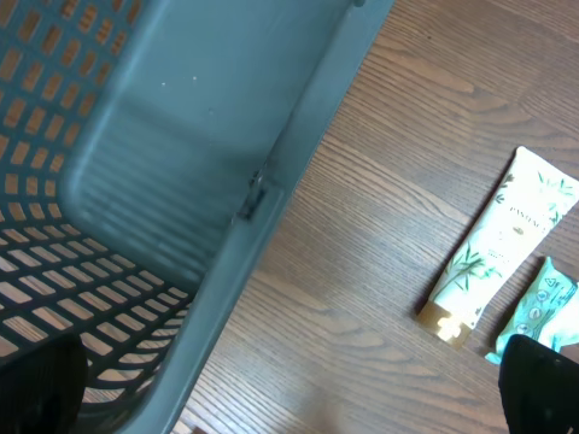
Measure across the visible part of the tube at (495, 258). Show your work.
Real size ~ 21.1 cm
Endpoints: (444, 339), (553, 167)
Apparent size = sqrt((553 - 444)**2 + (339 - 167)**2) = 204 px
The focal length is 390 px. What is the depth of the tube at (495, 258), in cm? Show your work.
Depth = focal length * real size / apparent size = 390 * 21.1 / 204 = 40.3 cm
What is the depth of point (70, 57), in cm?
38.9
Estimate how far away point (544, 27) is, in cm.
41.2
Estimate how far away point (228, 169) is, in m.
0.445
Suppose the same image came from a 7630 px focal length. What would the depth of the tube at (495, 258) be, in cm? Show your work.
Depth = focal length * real size / apparent size = 7630 * 21.1 / 204 = 789.2 cm
